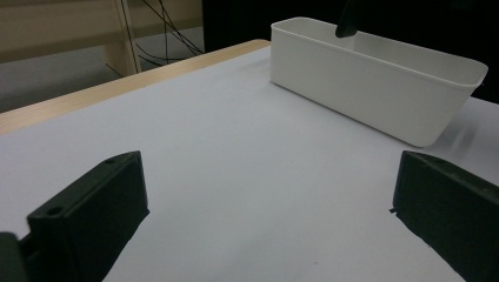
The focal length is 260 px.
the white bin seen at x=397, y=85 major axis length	258 millimeters.
